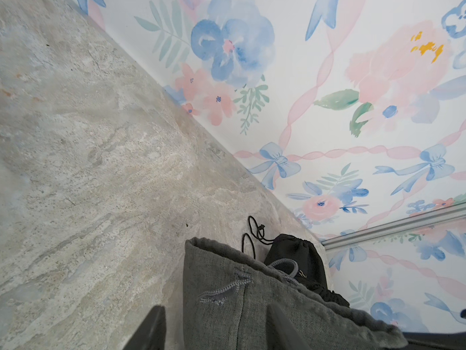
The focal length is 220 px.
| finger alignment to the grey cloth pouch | 9.6 cm right and 7.9 cm down |
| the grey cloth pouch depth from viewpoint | 16.0 cm |
